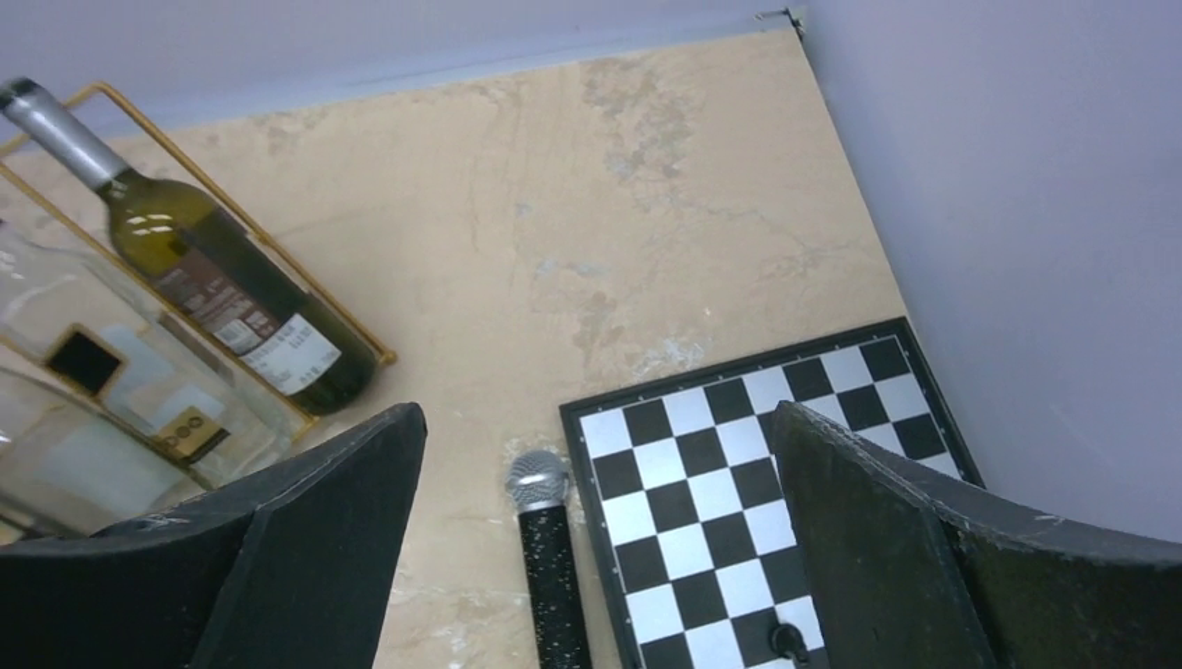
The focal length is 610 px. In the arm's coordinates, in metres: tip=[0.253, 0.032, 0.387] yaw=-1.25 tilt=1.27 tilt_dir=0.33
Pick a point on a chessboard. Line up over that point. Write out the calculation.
Chessboard: at (700, 556)
Spot straight below the gripper: (621, 577)
Gap right in the image ≈ 0.062 m
Gap up in the image ≈ 0.014 m
Image right, in the arm's axes = (cos(yaw), sin(yaw)) = (cos(-1.25), sin(-1.25)) = (0.315, -0.949)
Image up, in the arm's axes = (-sin(yaw), cos(yaw)) = (0.949, 0.315)
Move = gap right × image right + gap up × image up = 0.062 × (0.315, -0.949) + 0.014 × (0.949, 0.315) = (0.033, -0.054) m
Target = tip + move = (0.253, 0.032) + (0.033, -0.054) = (0.286, -0.022) m
Distance to move = √(0.033² + (-0.054)²) = 0.063 m
Lined up before moving (within 0.02 m)? 0.063 ≥ 0.02, so no
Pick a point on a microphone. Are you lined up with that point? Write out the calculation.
Microphone: at (540, 480)
Spot straight below the gripper: (621, 577)
Gap right in the image ≈ -0.060 m
Gap up in the image ≈ 0.069 m
Image right, in the arm's axes = (cos(yaw), sin(yaw)) = (cos(-1.25), sin(-1.25)) = (0.315, -0.949)
Image up, in the arm's axes = (-sin(yaw), cos(yaw)) = (0.949, 0.315)
Move = gap right × image right + gap up × image up = -0.060 × (0.315, -0.949) + 0.069 × (0.949, 0.315) = (0.047, 0.079) m
Target = tip + move = (0.253, 0.032) + (0.047, 0.079) = (0.300, 0.111) m
Distance to move = √(0.047² + 0.079²) = 0.092 m
Lined up (within 0.02 m)? 0.092 ≥ 0.02, so no
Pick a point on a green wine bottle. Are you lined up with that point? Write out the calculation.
Green wine bottle: at (179, 237)
Spot straight below the gripper: (621, 577)
Gap right in the image ≈ -0.298 m
Gap up in the image ≈ 0.207 m
Image right, in the arm's axes = (cos(yaw), sin(yaw)) = (cos(-1.25), sin(-1.25)) = (0.315, -0.949)
Image up, in the arm's axes = (-sin(yaw), cos(yaw)) = (0.949, 0.315)
Move = gap right × image right + gap up × image up = -0.298 × (0.315, -0.949) + 0.207 × (0.949, 0.315) = (0.103, 0.348) m
Target = tip + move = (0.253, 0.032) + (0.103, 0.348) = (0.356, 0.380) m
Distance to move = √(0.103² + 0.348²) = 0.363 m
Lined up (within 0.02 m)? 0.363 ≥ 0.02, so no
